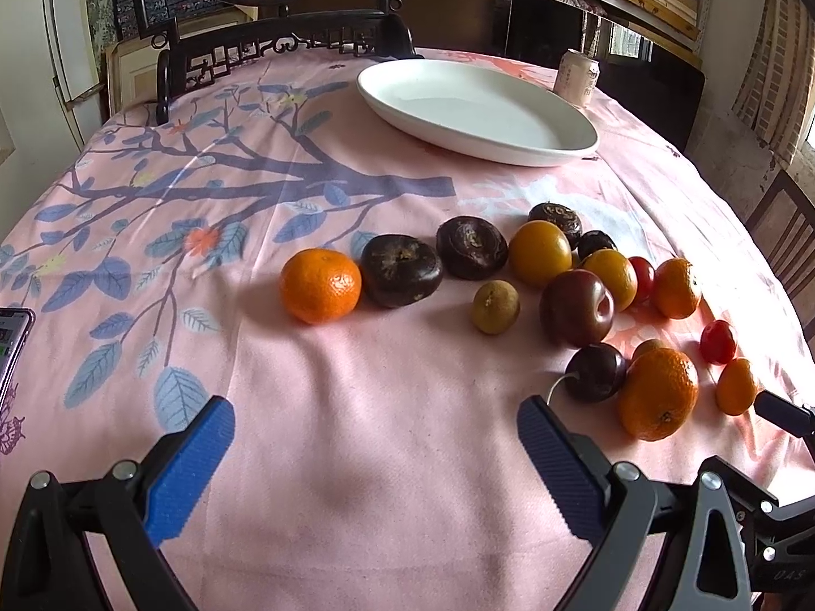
Can you tell whether the small orange near 319,282 is broader than 1 in? Write 1 for yes and 0 for no. 1
What's the 3D distance the can near 577,78 to the small orange near 319,282, in inches? A rough figure will do. 21
